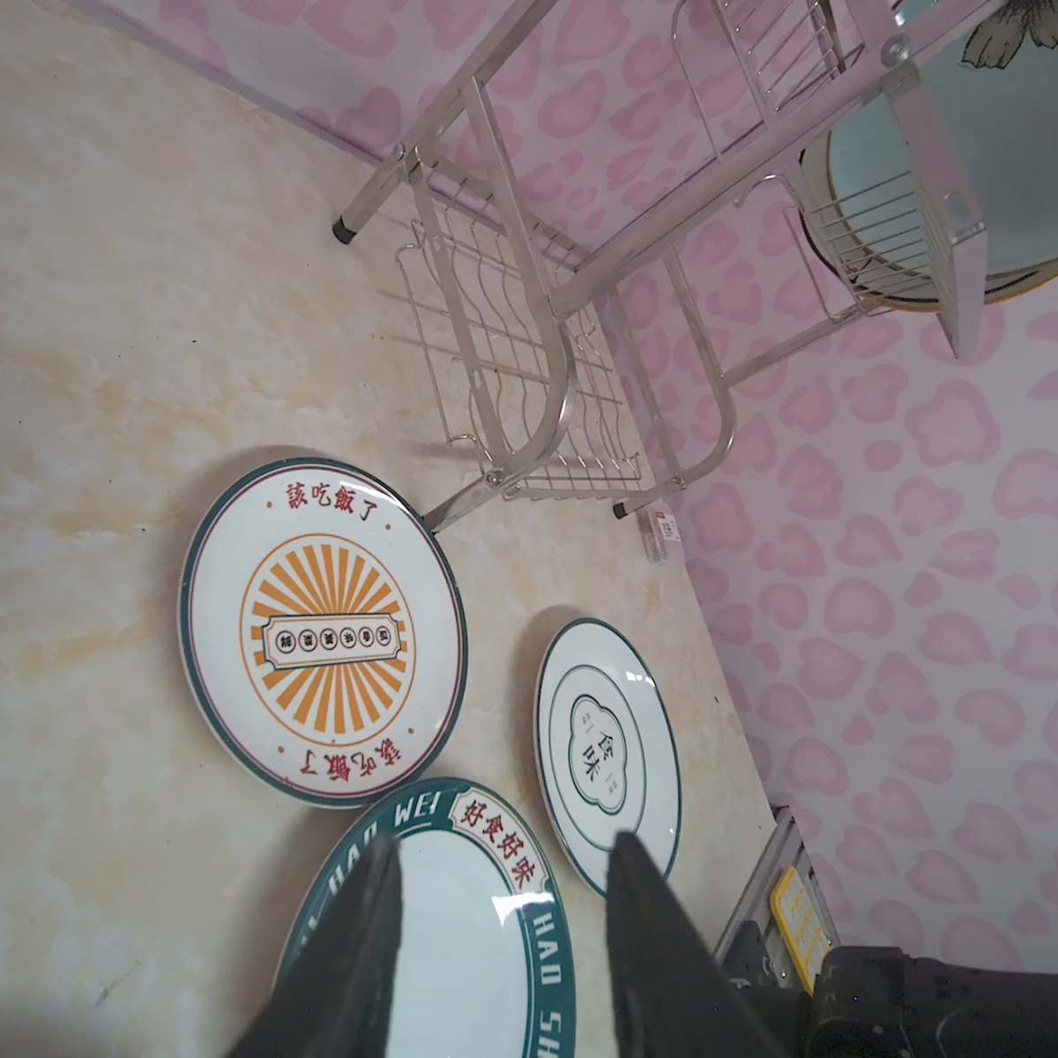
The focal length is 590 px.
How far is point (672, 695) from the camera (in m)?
0.623
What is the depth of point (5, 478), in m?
0.245
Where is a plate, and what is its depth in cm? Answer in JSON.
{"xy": [325, 648], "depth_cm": 32.5}
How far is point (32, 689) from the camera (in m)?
0.230
